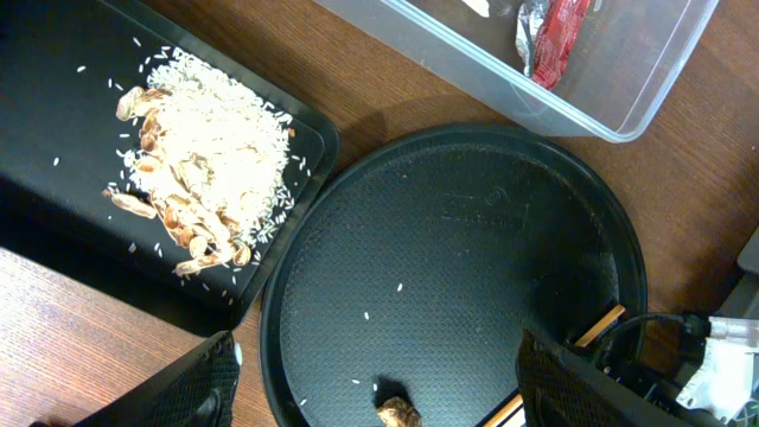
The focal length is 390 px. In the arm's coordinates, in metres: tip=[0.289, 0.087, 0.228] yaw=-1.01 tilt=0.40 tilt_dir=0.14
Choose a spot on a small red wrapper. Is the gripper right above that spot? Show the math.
Small red wrapper: at (554, 37)
Spot straight below the gripper: (331, 228)
Error right in the image ≈ 0.179 m
Error up in the image ≈ 0.161 m
Image right, in the arm's axes = (cos(yaw), sin(yaw)) = (cos(-1.01), sin(-1.01)) = (0.532, -0.847)
Image up, in the arm's axes = (-sin(yaw), cos(yaw)) = (0.847, 0.532)
Move = error right × image right + error up × image up = 0.179 × (0.532, -0.847) + 0.161 × (0.847, 0.532) = (0.232, -0.066) m
New position = tip + move = (0.289, 0.087) + (0.232, -0.066) = (0.521, 0.021) m
Distance to move = √(0.232² + (-0.066)²) = 0.241 m
Lined up (within 0.02 m)? 0.241 ≥ 0.02, so no
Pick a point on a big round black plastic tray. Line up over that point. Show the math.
Big round black plastic tray: at (474, 310)
Spot straight below the gripper: (331, 228)
Error right in the image ≈ 0.132 m
Error up in the image ≈ -0.077 m
Image right, in the arm's axes = (cos(yaw), sin(yaw)) = (cos(-1.01), sin(-1.01)) = (0.532, -0.847)
Image up, in the arm's axes = (-sin(yaw), cos(yaw)) = (0.847, 0.532)
Move = error right × image right + error up × image up = 0.132 × (0.532, -0.847) + (-0.077) × (0.847, 0.532) = (0.005, -0.153) m
New position = tip + move = (0.289, 0.087) + (0.005, -0.153) = (0.294, -0.066) m
Distance to move = √(0.005² + (-0.153)²) = 0.153 m
Lined up before moving (within 0.02 m)? 0.153 ≥ 0.02, so no
